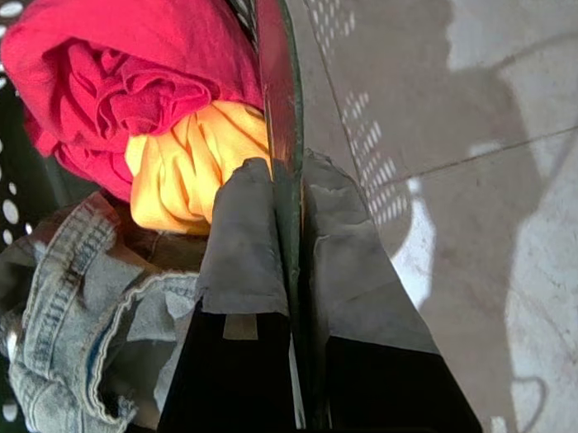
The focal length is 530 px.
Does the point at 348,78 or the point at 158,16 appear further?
the point at 348,78

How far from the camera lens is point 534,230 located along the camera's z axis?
72.2 cm

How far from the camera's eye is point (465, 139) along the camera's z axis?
70.7 cm

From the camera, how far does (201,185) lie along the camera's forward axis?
0.29 metres

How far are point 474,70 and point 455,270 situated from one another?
0.26m

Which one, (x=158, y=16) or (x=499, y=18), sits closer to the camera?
(x=158, y=16)

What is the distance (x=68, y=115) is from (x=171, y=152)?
0.06 meters

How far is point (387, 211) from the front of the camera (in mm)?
727

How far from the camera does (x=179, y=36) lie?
11.11 inches

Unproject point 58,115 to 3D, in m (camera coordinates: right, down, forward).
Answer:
(-0.132, -0.058, 0.288)

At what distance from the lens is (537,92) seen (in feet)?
2.27

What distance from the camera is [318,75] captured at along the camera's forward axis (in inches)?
27.65

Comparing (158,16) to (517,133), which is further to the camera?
(517,133)

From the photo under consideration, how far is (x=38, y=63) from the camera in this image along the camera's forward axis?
26.9 centimetres

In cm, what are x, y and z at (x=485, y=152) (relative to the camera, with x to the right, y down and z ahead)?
(25.0, -8.5, 70.8)

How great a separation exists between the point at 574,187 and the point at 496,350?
0.24 meters

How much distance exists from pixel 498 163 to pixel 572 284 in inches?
7.39

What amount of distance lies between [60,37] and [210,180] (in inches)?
4.35

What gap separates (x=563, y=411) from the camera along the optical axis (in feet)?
2.50

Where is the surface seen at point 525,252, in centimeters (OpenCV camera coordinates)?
(30.6, 4.6, 72.7)

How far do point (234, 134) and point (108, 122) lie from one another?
0.07m
